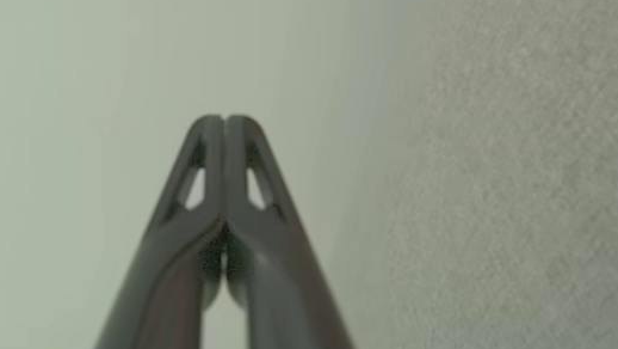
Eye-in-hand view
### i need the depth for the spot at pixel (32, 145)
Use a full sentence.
The range from the camera to the spot at pixel (32, 145) is 80.0 cm.

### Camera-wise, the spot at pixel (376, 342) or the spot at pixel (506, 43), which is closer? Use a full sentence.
Checking the spot at pixel (376, 342) against the spot at pixel (506, 43), the one with less depth is the spot at pixel (506, 43).

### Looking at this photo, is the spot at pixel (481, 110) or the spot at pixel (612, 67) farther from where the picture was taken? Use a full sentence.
Given the spot at pixel (481, 110) and the spot at pixel (612, 67), the farther one from the lens is the spot at pixel (481, 110).

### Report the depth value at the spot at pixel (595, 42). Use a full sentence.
The spot at pixel (595, 42) lies at roughly 20.3 cm from the camera.

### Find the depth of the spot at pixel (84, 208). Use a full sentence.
Seen from the camera, the spot at pixel (84, 208) lies at a depth of 89.8 cm.

